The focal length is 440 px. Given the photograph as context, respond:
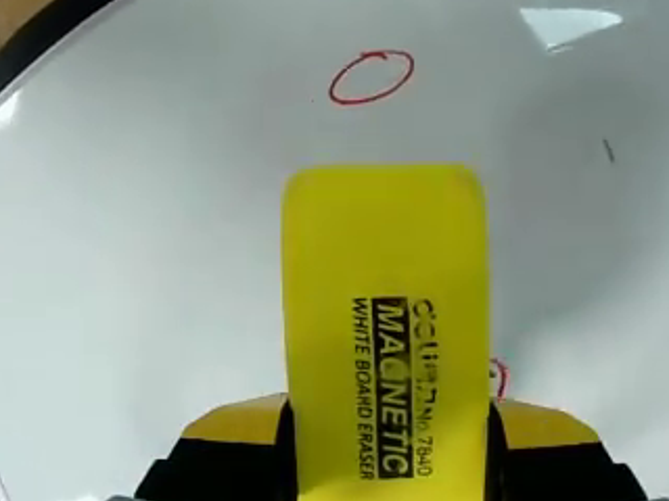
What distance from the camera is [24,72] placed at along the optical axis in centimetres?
26.9

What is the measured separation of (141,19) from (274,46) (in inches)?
4.40

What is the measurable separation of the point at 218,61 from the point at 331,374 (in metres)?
0.190

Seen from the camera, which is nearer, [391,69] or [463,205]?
[463,205]

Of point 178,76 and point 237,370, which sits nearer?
point 237,370

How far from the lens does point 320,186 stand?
0.095 m

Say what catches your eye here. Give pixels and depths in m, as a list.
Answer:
- eraser (385, 351): 0.091 m

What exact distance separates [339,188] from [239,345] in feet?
0.394

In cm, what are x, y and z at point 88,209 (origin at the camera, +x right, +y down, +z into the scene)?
(-14.2, -2.0, 22.5)

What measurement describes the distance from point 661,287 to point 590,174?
5.9 centimetres

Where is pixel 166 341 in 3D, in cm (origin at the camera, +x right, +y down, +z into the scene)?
(-8.2, 4.5, 20.0)

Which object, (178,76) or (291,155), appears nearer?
(291,155)

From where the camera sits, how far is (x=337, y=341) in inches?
3.63

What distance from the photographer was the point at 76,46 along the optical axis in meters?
0.255

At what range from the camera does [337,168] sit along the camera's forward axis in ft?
0.311

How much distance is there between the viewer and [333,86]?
0.649 ft

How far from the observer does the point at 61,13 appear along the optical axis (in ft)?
0.908

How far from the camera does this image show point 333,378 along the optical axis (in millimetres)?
92
